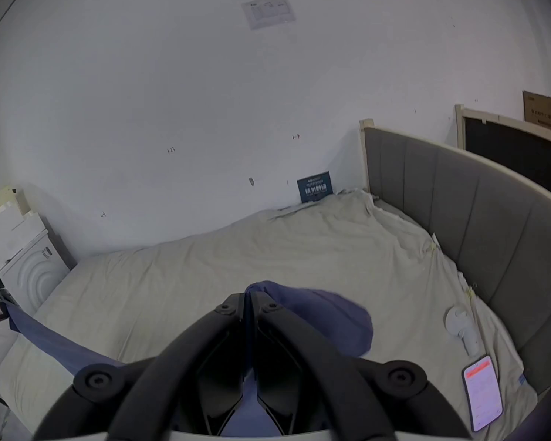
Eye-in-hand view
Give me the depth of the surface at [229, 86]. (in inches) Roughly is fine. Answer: From where the picture was taken, the surface at [229, 86] is about 32 in away.
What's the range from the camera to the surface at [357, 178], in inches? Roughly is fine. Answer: The surface at [357, 178] appears at a camera distance of 43 in.
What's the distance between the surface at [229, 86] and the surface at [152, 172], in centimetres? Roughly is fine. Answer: From the surface at [229, 86] to the surface at [152, 172] it is 59 cm.
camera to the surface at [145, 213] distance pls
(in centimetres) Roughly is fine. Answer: The distance from the camera to the surface at [145, 213] is 105 cm.
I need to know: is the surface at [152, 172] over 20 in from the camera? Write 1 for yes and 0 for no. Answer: 1
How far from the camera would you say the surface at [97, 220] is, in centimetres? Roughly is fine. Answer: The distance between the lens and the surface at [97, 220] is 104 cm.
